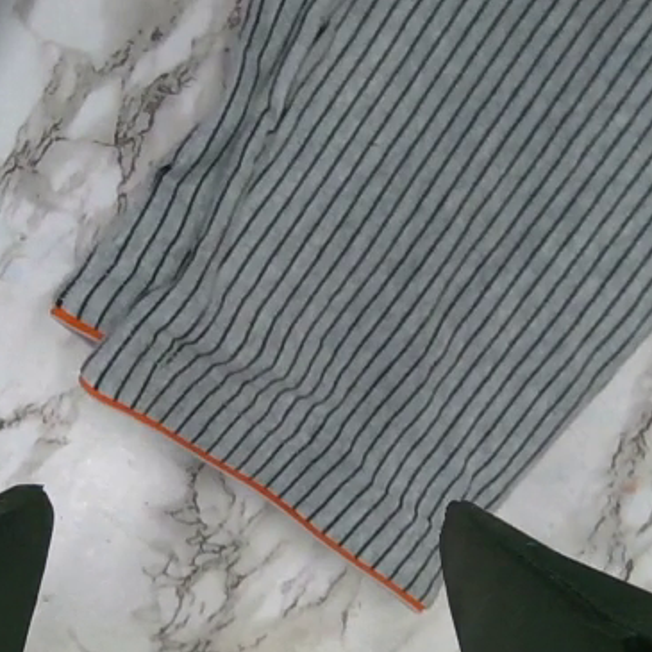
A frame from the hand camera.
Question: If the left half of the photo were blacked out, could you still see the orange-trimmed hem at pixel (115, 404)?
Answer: no

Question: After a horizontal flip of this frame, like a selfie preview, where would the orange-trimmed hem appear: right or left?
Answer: right

